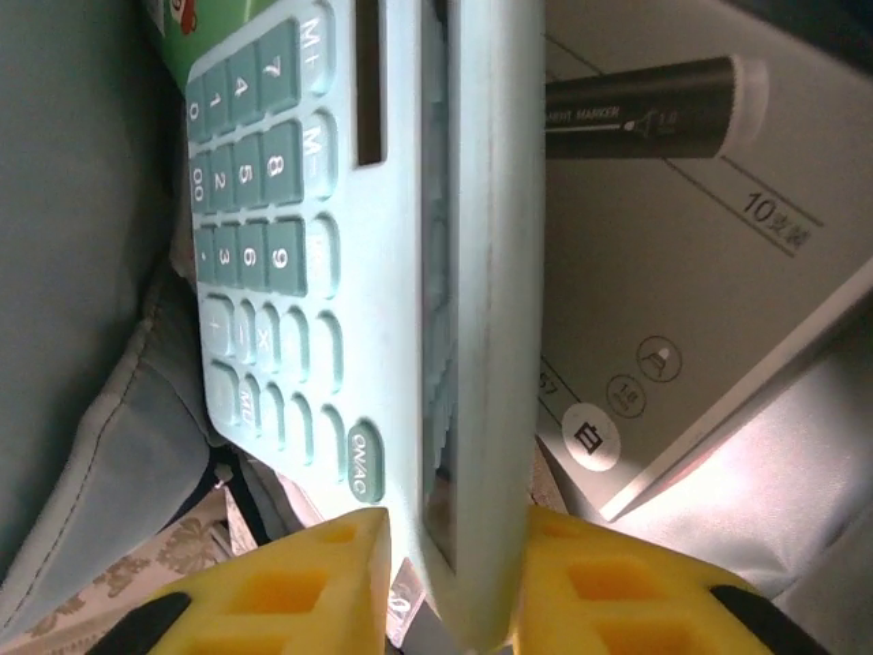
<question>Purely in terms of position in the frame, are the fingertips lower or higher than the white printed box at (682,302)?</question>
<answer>lower</answer>
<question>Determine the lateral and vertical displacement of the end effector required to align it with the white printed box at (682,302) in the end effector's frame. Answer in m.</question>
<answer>0.039 meters right and 0.038 meters up</answer>
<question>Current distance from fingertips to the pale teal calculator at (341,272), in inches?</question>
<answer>around 2.0 inches</answer>
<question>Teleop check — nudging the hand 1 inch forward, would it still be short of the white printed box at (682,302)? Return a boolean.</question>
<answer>false</answer>
